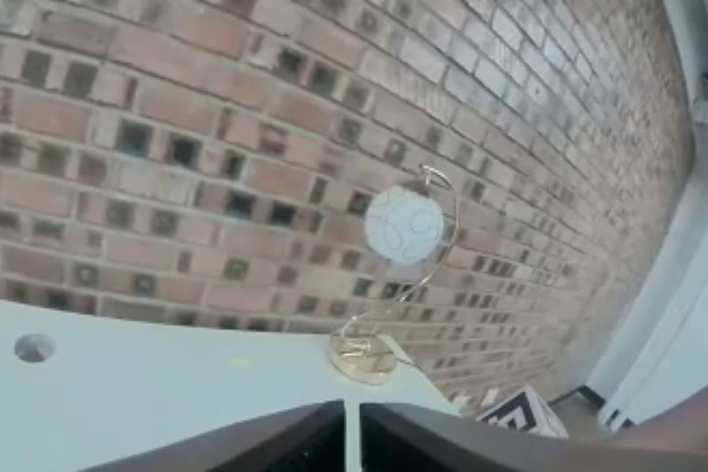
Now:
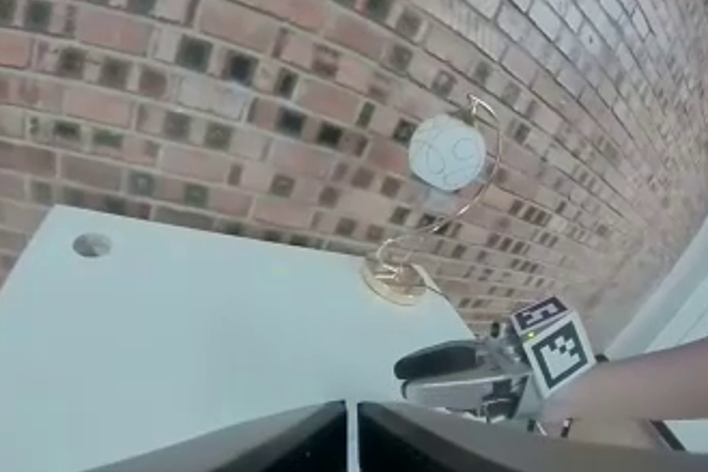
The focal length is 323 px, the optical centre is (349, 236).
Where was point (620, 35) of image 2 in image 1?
[565, 82]
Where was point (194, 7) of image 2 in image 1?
[133, 89]
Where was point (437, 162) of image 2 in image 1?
[395, 238]
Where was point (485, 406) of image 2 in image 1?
out of view
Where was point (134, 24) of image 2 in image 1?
[71, 109]
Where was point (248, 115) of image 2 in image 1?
[194, 199]
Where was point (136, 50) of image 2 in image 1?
[74, 136]
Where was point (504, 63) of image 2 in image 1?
[454, 125]
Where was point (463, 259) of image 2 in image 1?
[432, 321]
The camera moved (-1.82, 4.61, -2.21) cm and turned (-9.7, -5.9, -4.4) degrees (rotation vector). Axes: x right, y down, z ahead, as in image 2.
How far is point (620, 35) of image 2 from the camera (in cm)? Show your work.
Same point in image 1: (565, 82)
Lens distortion: too large to triangulate
Depth by eye ≈ 65.6 cm
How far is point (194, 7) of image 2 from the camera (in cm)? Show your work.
Same point in image 1: (133, 89)
Lens distortion: too large to triangulate
Depth by eye ≈ 40.0 cm
